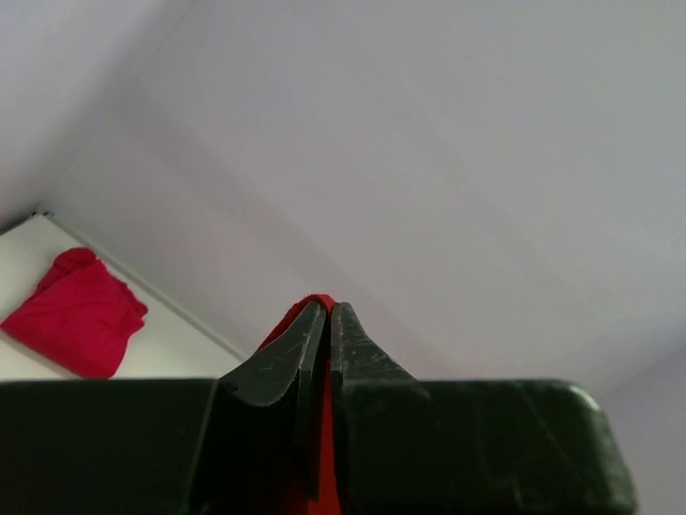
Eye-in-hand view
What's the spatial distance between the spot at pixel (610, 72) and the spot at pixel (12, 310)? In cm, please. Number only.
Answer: 96.4
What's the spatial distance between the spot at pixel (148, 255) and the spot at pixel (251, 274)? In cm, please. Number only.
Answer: 19.9
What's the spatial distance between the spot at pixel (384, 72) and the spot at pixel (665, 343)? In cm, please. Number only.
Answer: 86.8
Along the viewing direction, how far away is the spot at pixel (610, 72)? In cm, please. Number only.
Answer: 67.4
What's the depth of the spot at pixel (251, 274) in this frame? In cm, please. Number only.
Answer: 83.3
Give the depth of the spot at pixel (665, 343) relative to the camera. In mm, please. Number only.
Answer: 942
